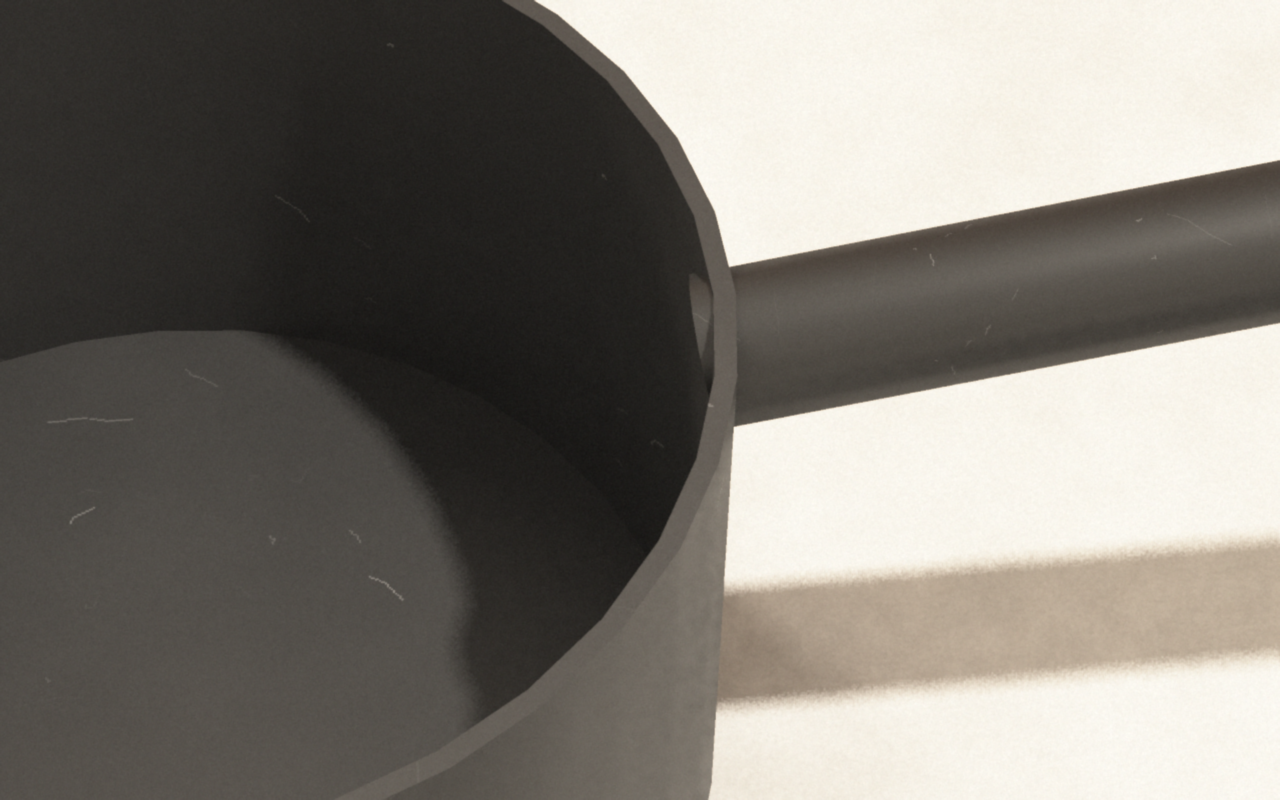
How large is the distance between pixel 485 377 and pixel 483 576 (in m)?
0.04

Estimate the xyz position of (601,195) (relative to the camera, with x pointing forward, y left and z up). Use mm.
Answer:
(586, 6, 30)

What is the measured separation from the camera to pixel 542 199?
60.2 cm

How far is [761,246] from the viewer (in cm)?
67.5

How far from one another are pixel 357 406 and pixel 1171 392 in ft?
0.43

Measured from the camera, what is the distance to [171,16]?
1.988 feet

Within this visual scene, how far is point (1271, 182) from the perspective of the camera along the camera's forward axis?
53.6 centimetres

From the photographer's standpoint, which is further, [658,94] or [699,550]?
[658,94]

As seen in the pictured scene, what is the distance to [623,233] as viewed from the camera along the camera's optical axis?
0.58 metres

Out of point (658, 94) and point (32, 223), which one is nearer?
point (32, 223)

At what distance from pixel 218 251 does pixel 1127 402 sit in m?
0.15

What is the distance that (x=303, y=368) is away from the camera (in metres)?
0.65

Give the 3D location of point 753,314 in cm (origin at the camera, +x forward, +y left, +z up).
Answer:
(54.0, -1.5, 1.1)

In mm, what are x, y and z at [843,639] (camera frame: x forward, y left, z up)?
(623, -31, -37)

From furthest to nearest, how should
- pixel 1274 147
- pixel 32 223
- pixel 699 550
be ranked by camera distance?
pixel 1274 147, pixel 32 223, pixel 699 550

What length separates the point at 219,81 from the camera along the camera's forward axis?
61.6cm

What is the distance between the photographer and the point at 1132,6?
2.332ft

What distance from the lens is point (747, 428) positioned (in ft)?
2.13

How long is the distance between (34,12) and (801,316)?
137 mm

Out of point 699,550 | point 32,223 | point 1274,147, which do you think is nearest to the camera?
point 699,550

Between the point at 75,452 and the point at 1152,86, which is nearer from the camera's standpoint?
the point at 75,452

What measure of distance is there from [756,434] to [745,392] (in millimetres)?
107
